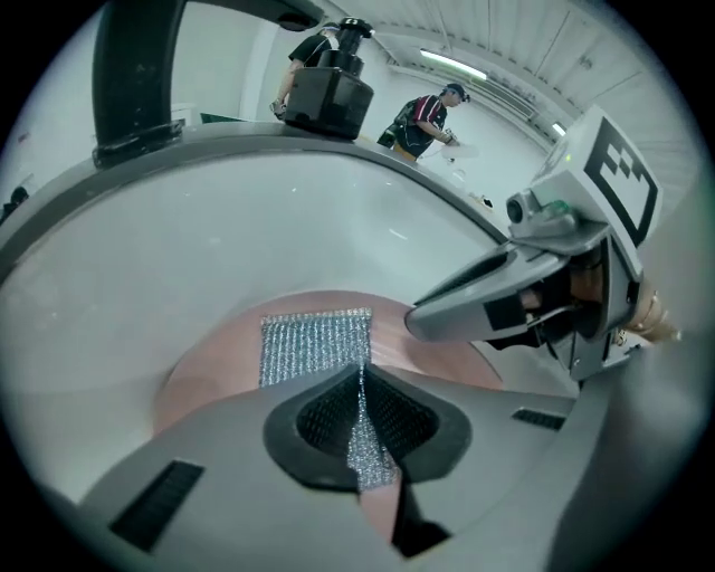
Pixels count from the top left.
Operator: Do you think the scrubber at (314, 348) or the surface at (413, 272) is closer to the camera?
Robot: The scrubber at (314, 348).
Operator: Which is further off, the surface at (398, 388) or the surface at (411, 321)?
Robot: The surface at (411, 321).
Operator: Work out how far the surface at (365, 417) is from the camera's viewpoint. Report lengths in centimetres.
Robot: ~10.3 cm.
